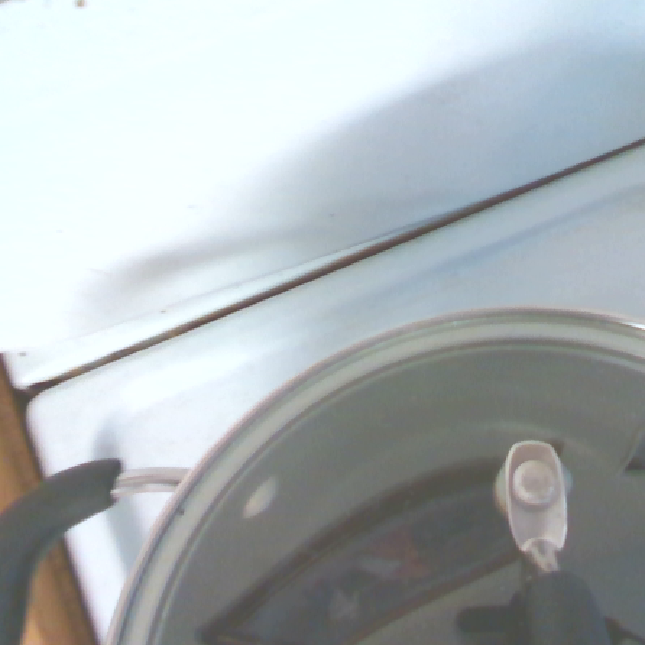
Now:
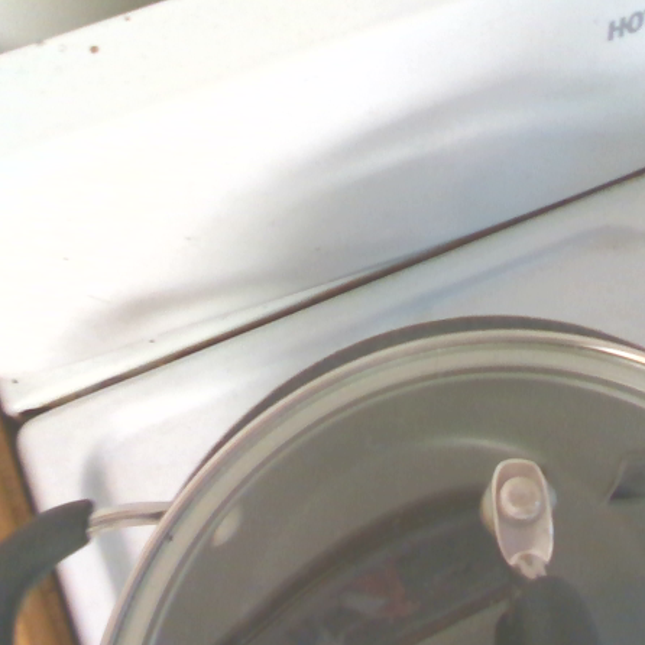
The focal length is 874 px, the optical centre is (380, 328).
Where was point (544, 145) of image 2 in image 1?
[581, 96]
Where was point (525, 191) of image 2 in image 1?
[561, 147]
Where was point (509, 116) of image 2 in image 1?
[542, 66]
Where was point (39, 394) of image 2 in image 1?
[49, 366]
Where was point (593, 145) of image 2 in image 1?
[636, 95]
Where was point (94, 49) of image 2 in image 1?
[83, 3]
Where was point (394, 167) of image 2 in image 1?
[413, 125]
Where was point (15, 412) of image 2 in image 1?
[24, 386]
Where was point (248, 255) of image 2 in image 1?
[257, 222]
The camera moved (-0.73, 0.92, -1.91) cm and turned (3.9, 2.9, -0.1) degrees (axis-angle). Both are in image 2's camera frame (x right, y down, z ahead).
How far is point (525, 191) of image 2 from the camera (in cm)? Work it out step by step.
In image 1: (561, 147)
Lens distortion: small
Without the rotation = (561, 147) rotated by (-3.9, -2.9, 0.1) degrees = (514, 210)
Parallax in y = 210 - 191 = 19 px
Pixels from centre = 210 - 328 = -118 px
Depth = (focal length * move down - pixels from centre * move ahead) / parallax = (874 * 0.92 - (-118) * (-1.91)) / 19 = (804.08 - 225.38) / 19 = 578.7 / 19 = 30.5 cm
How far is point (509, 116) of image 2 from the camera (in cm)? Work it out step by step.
In image 1: (542, 66)
Lens distortion: small
Without the rotation = (542, 66) rotated by (-3.9, -2.9, 0.1) degrees = (495, 132)
Parallax in y = 132 - 116 = 16 px
Pixels from centre = 132 - 328 = -196 px
Depth = (focal length * move down - pixels from centre * move ahead) / parallax = (874 * 0.92 - (-196) * (-1.91)) / 16 = (804.08 - 374.36) / 16 = 429.72 / 16 = 26.9 cm
